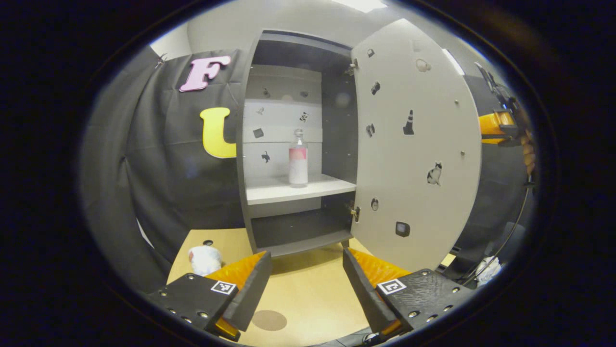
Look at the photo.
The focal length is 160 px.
Input: what is distance of the wooden table @ (308, 289) to the camera
Report lengths in centimetres.
Output: 38.8 centimetres
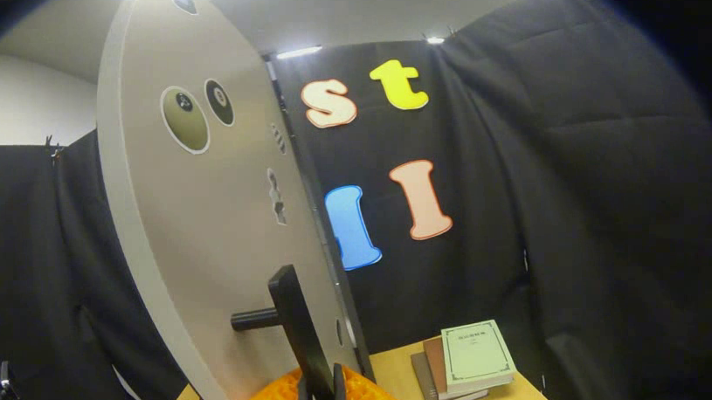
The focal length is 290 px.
Input: what is distance of pixel (419, 149) to the camera
Report lengths in centimetres.
Output: 82.2 centimetres
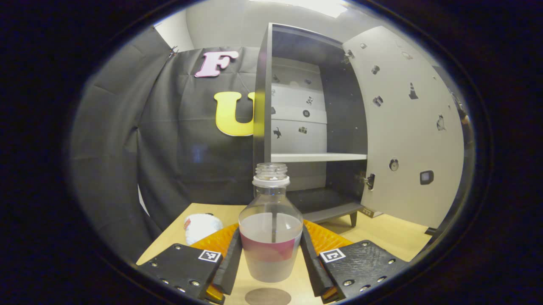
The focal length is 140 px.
Input: what is distance of the bottle @ (270, 228) to the camera
Report lengths in centimetres.
Output: 9.6 centimetres
